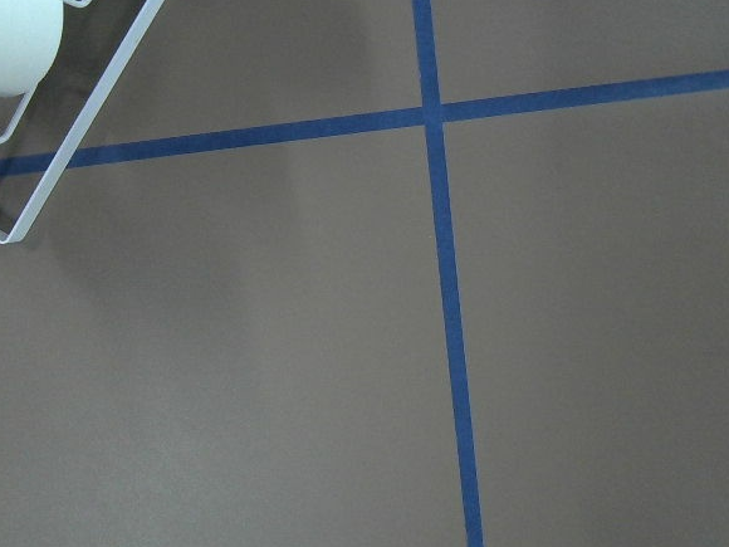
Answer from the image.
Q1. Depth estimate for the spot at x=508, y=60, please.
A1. 0.316 metres

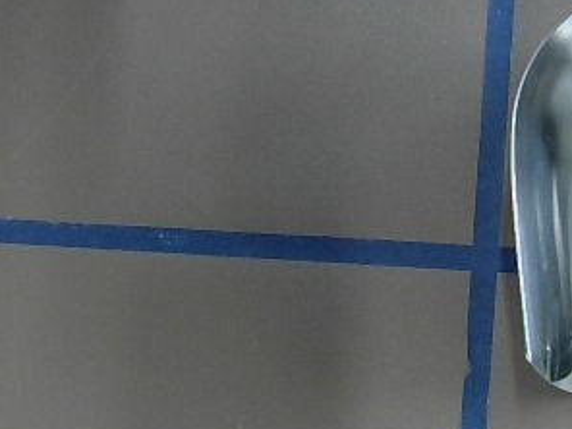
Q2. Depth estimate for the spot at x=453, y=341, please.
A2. 0.337 metres

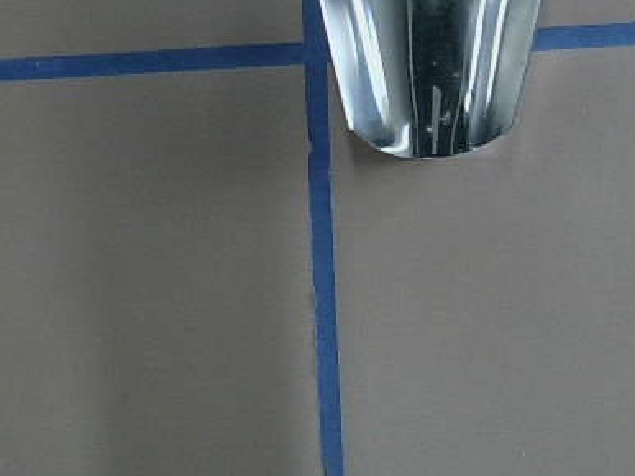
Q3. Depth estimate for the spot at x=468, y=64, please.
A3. 0.302 metres

